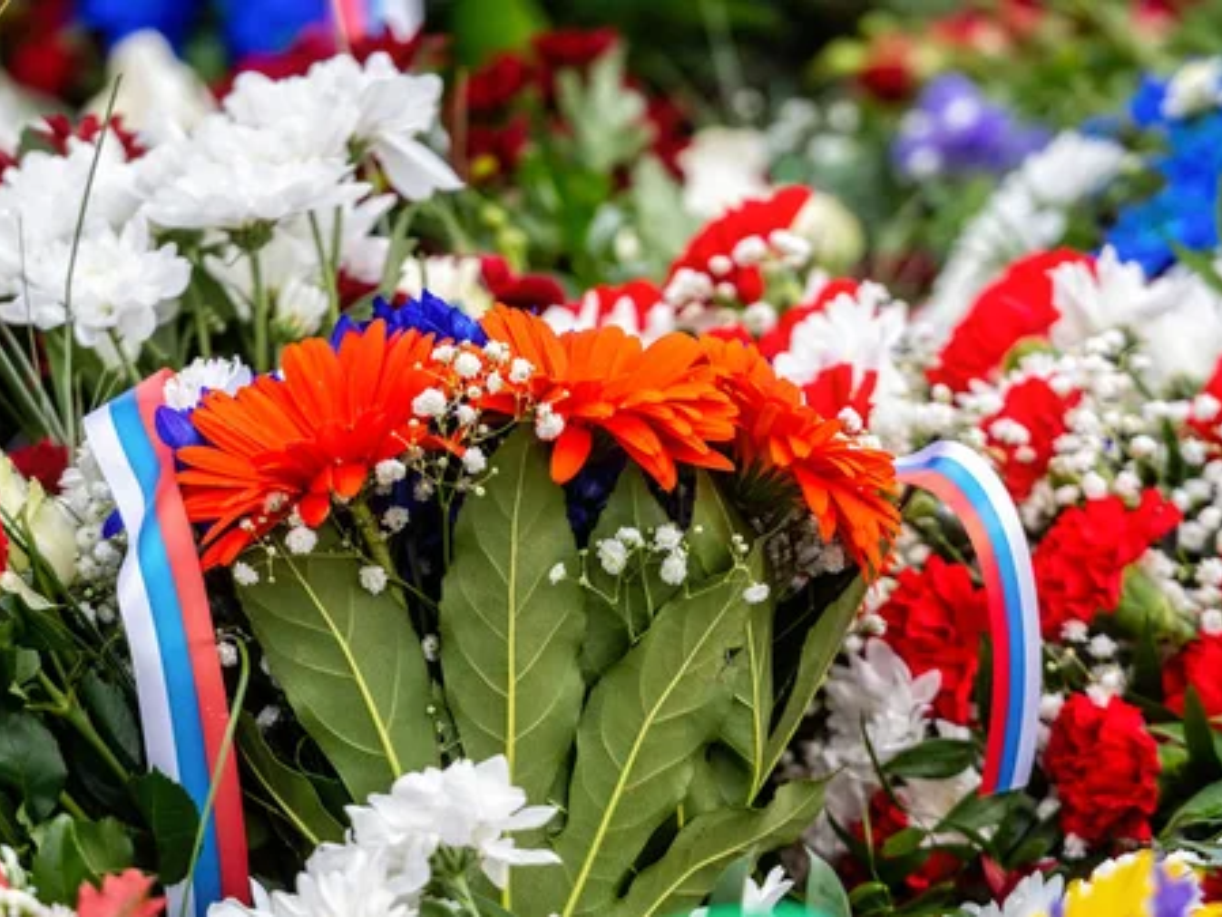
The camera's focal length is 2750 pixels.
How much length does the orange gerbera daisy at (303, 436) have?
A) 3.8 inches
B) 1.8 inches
A

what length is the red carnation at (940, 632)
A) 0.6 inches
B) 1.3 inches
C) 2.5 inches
C

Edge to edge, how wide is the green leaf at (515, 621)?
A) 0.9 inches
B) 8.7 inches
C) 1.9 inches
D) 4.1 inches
C

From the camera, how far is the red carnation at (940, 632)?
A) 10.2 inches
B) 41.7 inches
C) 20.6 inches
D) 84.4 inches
B

